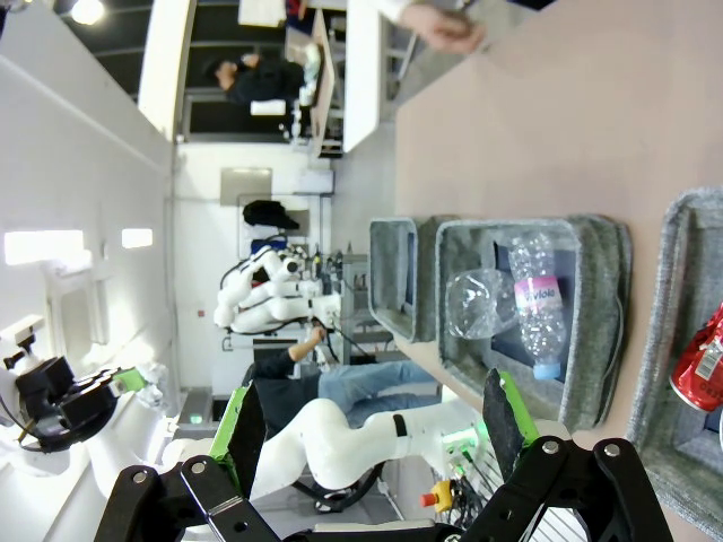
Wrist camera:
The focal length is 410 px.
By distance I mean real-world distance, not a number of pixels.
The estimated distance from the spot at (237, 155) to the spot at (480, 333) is 5.74 m.
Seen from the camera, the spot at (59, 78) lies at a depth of 2.01 m.
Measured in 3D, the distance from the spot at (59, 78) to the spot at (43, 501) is 2.67 m.
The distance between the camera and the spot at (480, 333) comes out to 0.55 m.
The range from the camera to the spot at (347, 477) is 0.79 m.
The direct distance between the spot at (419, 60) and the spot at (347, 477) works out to 2.95 m.
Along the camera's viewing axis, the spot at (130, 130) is 3.66 m out.
